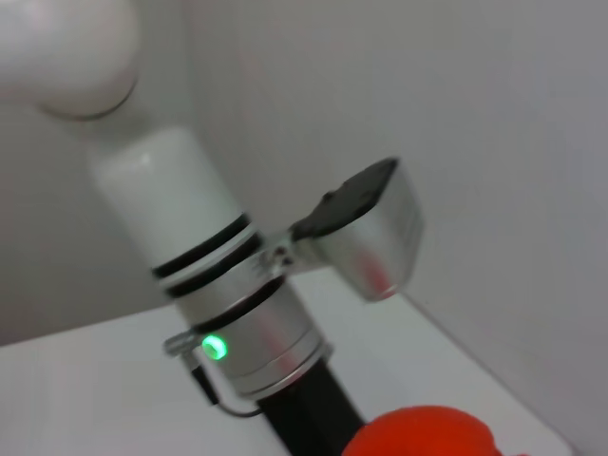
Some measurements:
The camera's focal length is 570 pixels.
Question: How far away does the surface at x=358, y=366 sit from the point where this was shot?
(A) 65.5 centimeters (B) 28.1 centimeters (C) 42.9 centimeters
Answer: (A) 65.5 centimeters

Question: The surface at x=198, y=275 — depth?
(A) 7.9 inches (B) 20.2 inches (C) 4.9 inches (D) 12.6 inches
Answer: (D) 12.6 inches

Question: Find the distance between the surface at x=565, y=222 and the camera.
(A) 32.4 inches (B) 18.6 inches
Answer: (B) 18.6 inches

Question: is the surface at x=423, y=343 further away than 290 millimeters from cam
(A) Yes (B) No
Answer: (A) Yes

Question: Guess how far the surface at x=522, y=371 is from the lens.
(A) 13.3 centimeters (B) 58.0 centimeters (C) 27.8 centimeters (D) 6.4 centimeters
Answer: (B) 58.0 centimeters

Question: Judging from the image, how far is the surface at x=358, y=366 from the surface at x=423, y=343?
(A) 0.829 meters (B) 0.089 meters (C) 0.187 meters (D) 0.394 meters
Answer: (B) 0.089 meters

